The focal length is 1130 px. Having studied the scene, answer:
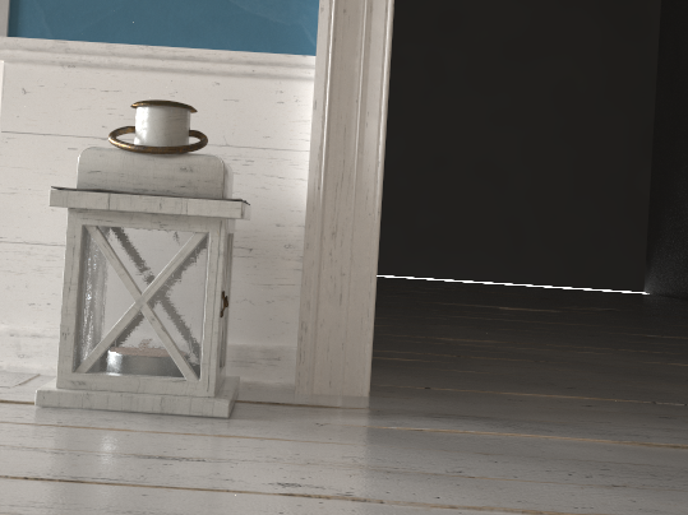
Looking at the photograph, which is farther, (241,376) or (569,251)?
(569,251)

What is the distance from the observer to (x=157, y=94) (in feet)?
6.58

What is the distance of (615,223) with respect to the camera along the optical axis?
26.4 ft

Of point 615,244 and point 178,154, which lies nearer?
point 178,154

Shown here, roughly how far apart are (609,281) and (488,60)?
5.86 ft

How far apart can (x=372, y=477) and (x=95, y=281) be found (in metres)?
0.60

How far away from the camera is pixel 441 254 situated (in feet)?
26.4

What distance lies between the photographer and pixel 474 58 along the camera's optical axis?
8017 millimetres

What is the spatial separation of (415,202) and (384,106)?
6.06 meters

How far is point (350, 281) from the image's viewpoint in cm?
199

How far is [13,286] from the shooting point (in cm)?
201

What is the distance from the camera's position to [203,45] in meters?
2.01

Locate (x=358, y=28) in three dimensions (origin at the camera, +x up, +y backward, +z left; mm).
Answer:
(404, -1977, -25)

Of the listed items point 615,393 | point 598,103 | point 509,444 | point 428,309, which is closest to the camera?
point 509,444

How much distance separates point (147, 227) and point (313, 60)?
0.49 meters

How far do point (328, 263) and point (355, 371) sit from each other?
0.64 feet

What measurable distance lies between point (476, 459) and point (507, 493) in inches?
7.7

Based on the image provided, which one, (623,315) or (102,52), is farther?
(623,315)

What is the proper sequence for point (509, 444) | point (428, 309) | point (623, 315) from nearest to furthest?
point (509, 444)
point (428, 309)
point (623, 315)

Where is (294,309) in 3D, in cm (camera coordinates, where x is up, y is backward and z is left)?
(-9, -202, 9)

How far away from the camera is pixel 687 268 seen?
713cm

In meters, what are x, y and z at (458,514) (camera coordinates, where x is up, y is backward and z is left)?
(-0.27, -1.20, -0.12)

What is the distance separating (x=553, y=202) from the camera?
805 cm
